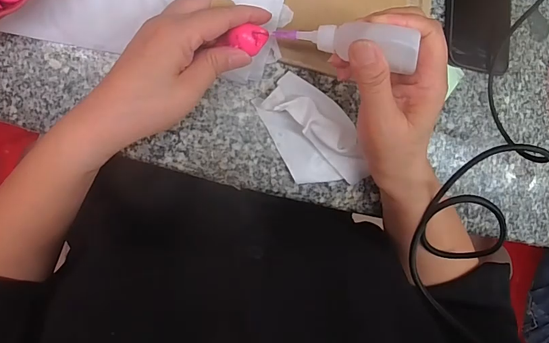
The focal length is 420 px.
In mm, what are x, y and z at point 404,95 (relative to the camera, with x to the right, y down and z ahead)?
(81, -45, 246)

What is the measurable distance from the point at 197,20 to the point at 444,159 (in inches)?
10.18

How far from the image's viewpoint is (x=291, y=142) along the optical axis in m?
0.333

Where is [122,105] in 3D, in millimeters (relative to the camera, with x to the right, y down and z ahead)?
(-89, -38, 230)

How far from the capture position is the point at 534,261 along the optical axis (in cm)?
82.9

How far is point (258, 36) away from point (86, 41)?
13.5 cm

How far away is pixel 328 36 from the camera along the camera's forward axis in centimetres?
24.4

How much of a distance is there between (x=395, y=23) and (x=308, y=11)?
0.098m

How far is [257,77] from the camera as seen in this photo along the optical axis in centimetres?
31.1

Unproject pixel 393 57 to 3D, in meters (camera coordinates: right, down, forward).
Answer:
(0.071, -0.065, 0.229)

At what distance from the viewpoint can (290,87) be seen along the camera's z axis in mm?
318

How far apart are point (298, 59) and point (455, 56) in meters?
0.150

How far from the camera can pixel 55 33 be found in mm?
277

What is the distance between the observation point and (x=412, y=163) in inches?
10.52

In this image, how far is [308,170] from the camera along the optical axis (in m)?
0.339

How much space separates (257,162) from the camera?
33.4 cm
